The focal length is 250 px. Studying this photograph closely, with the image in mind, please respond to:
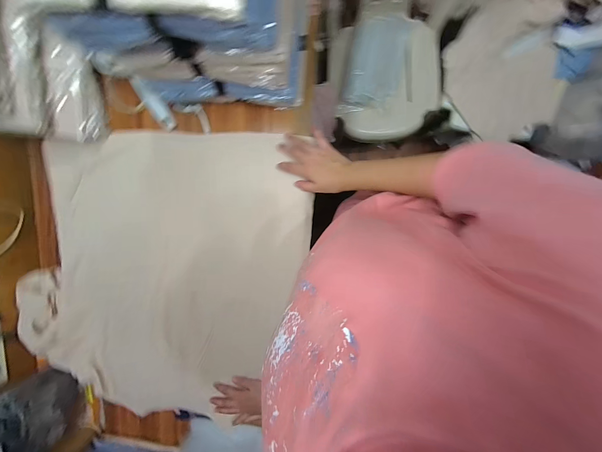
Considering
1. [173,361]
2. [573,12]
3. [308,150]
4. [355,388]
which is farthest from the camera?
[573,12]

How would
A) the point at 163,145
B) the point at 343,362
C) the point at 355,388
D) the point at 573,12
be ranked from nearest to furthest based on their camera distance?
the point at 355,388
the point at 343,362
the point at 163,145
the point at 573,12

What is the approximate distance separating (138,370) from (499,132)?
1.329 m

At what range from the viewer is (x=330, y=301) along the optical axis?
24.3 centimetres

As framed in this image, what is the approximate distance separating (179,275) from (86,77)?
42.2cm

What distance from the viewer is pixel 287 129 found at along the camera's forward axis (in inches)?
20.10

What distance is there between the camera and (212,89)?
17.08 inches

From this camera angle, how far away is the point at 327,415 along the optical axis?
196 millimetres

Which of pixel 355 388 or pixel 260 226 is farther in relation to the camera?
pixel 260 226

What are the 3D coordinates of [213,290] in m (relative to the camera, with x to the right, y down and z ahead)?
(-0.193, 0.140, 0.554)

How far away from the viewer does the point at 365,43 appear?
33.99 inches

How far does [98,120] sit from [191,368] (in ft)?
1.866

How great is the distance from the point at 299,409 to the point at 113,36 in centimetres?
44.5

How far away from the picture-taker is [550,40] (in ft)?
2.626

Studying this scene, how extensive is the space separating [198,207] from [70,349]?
1.511 feet

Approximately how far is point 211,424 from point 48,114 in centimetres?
74.1

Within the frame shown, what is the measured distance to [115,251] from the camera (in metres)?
0.574

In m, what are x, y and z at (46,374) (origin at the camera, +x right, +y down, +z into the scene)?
(-0.579, 0.336, 0.575)

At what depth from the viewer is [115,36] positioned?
292mm

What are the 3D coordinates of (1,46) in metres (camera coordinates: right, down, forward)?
(-0.475, -0.283, 0.401)

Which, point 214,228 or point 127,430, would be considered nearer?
point 214,228

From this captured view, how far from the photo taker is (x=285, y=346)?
0.278 m

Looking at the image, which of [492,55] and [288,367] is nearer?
[288,367]
